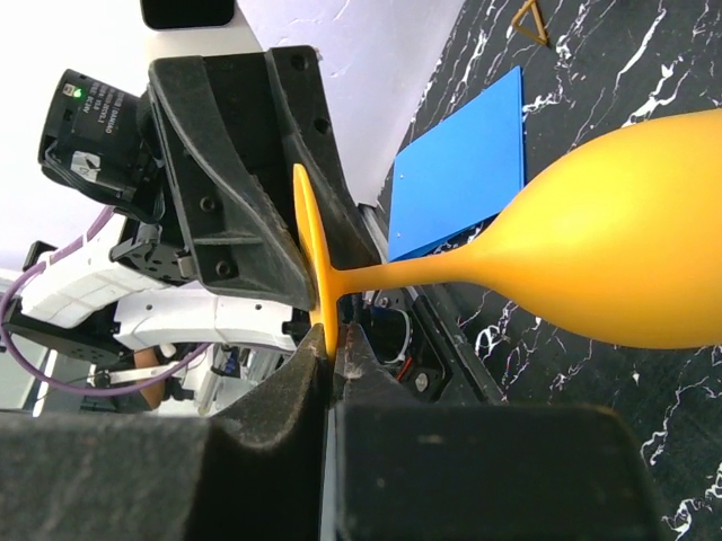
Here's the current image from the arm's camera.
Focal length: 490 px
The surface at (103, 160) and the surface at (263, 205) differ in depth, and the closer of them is the surface at (263, 205).
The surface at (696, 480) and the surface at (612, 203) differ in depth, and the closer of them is the surface at (612, 203).
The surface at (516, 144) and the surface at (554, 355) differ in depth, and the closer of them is the surface at (554, 355).
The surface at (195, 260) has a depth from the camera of 21.5 centimetres.
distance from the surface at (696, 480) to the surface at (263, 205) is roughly 27.9 centimetres
